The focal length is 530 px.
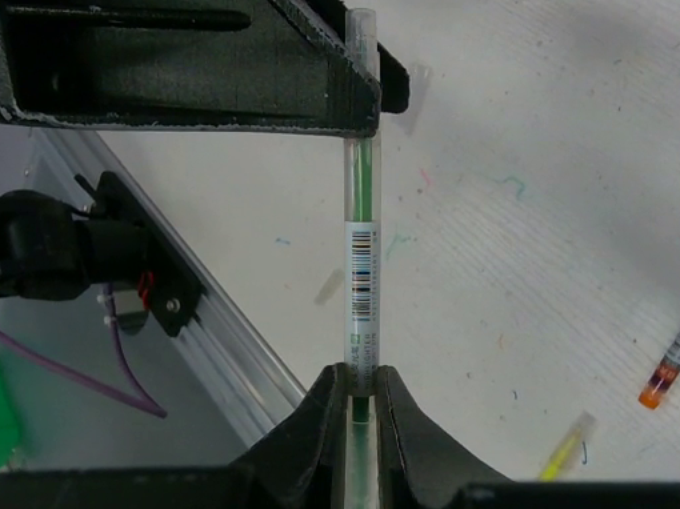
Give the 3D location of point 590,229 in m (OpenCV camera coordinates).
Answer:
(0.136, -0.013, 0.278)

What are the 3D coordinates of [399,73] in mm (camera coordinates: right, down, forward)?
(18, -56, 162)

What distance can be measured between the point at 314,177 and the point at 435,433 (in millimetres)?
328

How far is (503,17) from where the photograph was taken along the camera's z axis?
0.991 ft

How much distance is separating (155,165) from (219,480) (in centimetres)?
54.9

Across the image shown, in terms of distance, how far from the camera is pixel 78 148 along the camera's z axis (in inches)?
25.10

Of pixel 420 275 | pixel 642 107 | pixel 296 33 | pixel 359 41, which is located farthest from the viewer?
pixel 420 275

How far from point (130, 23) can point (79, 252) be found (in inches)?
15.69

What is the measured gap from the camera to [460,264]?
0.329m

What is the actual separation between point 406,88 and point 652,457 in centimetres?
23.6

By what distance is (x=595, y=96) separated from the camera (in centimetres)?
27.3

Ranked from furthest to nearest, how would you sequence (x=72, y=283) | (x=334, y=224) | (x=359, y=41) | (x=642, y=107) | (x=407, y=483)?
1. (x=72, y=283)
2. (x=334, y=224)
3. (x=642, y=107)
4. (x=359, y=41)
5. (x=407, y=483)

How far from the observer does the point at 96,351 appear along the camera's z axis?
0.633m

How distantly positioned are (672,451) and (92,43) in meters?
0.304

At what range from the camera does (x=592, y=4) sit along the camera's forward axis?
0.889ft

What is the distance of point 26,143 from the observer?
71.5cm

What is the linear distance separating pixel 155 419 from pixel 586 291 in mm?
459

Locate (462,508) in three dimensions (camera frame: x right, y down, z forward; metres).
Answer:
(0.008, 0.016, 0.032)

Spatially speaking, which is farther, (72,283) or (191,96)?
(72,283)

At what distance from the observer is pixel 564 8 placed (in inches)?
11.02

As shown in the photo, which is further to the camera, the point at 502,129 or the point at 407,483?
the point at 502,129

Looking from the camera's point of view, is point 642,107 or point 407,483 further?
point 642,107

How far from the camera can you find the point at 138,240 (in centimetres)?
52.2
